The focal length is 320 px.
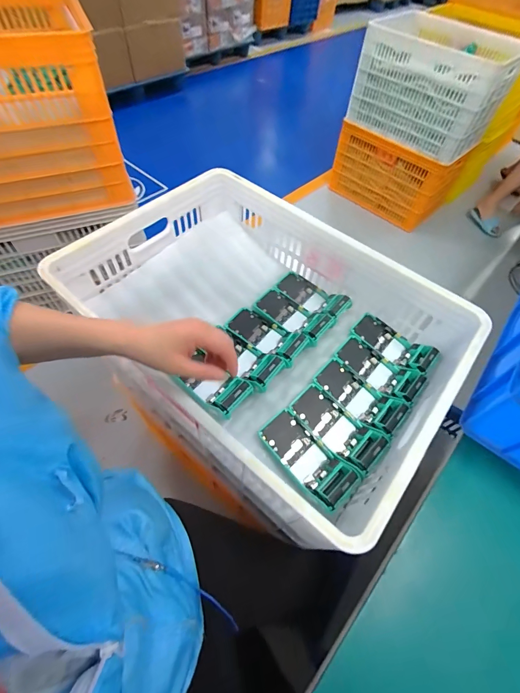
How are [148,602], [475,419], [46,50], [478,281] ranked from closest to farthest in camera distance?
[148,602] → [475,419] → [46,50] → [478,281]

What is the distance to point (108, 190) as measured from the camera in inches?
38.65

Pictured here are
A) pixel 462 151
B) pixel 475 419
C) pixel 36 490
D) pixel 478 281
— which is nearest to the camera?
pixel 36 490

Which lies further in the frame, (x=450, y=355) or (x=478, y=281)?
(x=478, y=281)

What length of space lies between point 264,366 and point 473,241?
2.287 m

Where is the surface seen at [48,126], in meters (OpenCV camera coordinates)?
(-0.524, -0.546, 0.796)

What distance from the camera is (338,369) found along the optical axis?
63.8 cm

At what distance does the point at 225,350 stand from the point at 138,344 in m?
0.103

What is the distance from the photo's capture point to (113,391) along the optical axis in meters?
1.224

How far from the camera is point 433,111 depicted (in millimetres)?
1660

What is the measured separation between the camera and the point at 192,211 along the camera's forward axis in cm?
75.7

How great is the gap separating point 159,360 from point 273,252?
1.704 ft

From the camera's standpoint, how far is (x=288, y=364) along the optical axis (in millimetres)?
626

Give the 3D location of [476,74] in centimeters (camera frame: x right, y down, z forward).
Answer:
(99.0, -124.5, 146.9)

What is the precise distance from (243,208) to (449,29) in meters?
2.077

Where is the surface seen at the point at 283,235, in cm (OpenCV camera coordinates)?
(5.5, -26.7, 77.2)

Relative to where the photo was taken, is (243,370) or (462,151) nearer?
(243,370)

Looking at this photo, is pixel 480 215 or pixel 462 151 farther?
pixel 480 215

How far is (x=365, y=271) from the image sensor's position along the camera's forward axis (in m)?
0.667

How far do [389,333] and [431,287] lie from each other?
0.136 m

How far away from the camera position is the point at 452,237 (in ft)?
7.450

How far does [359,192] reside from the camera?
2171 mm

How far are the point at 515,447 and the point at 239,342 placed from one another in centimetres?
48.6
